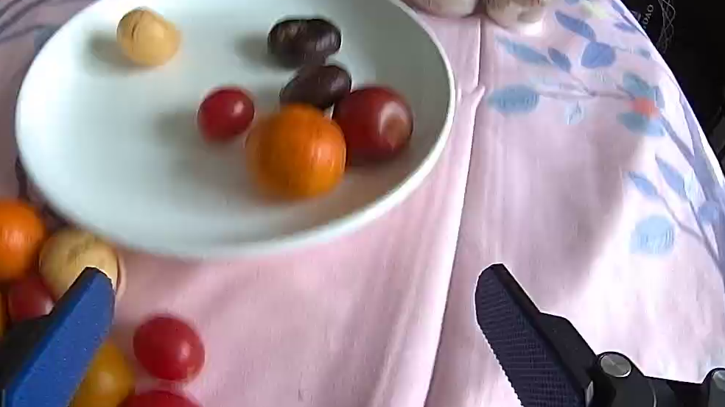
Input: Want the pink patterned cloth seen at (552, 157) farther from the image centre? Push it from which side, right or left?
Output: Left.
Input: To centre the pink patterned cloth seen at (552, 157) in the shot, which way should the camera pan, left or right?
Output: Right.
